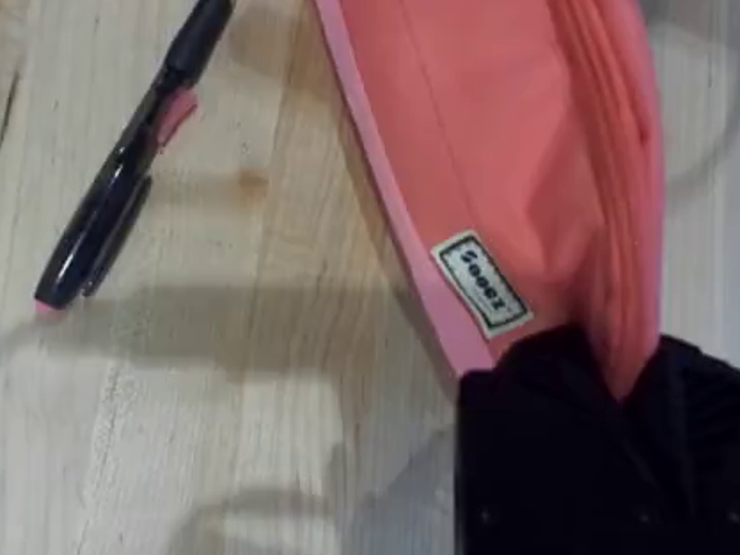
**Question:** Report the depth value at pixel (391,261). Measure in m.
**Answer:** 0.250 metres

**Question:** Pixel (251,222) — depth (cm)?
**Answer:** 24.7 centimetres

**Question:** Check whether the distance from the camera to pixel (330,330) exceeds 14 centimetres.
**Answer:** yes

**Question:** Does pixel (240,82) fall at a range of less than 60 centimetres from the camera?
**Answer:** yes

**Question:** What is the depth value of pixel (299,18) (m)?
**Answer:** 0.261 metres

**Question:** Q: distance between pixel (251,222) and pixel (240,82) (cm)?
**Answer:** 5.5 centimetres

